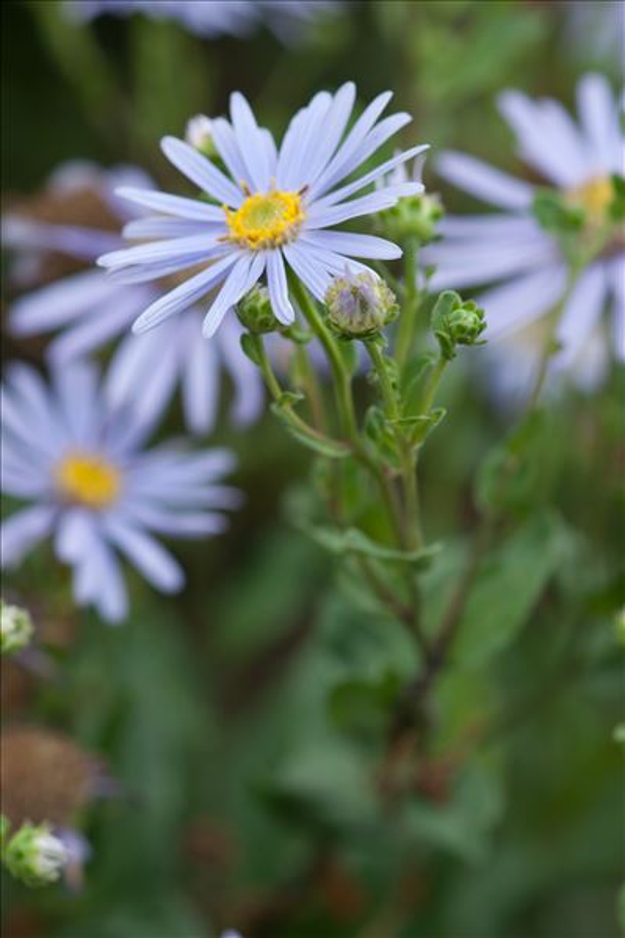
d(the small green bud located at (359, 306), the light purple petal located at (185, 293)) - 2.4cm
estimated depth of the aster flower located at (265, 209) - 29.2cm
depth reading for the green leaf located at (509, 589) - 34.9cm
